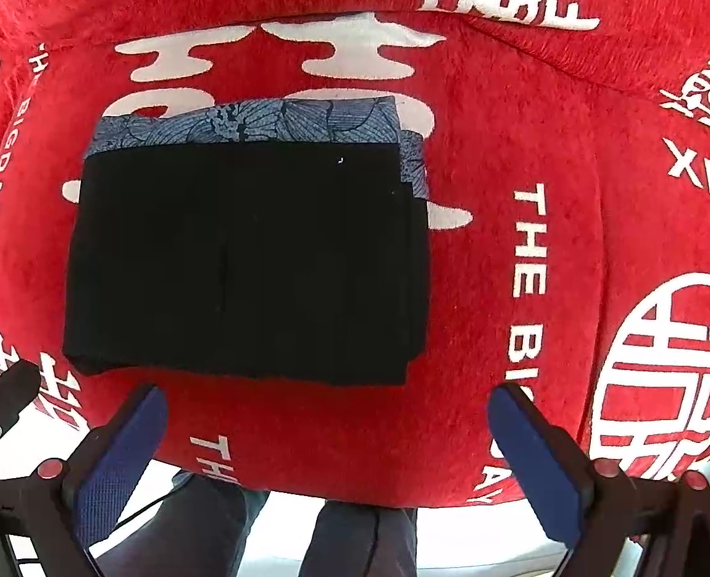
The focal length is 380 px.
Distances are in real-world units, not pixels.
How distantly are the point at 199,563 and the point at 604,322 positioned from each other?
0.489 m

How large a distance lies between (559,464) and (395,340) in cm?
16.2

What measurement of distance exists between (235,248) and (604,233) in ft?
1.138

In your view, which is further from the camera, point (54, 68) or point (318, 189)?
point (54, 68)

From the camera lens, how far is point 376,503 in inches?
13.52

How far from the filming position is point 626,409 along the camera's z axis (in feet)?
1.052

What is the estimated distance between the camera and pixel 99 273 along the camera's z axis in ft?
0.786

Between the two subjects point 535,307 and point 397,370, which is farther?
point 535,307

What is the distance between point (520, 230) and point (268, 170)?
0.711 ft

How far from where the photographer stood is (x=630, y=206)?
12.96 inches

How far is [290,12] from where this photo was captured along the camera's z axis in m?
0.300

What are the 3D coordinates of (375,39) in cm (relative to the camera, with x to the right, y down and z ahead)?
(2.5, -24.6, 31.8)

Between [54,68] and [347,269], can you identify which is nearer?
[347,269]

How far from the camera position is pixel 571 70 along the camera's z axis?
0.317 meters

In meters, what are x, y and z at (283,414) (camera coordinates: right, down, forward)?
(-0.061, 0.109, 0.312)

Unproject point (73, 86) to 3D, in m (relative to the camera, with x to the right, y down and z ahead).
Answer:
(-0.344, -0.251, 0.324)

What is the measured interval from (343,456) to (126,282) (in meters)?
0.233

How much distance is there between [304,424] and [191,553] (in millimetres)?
210

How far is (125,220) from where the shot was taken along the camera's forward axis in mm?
239

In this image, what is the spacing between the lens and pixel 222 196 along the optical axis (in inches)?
9.42

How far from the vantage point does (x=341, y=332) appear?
0.771 feet
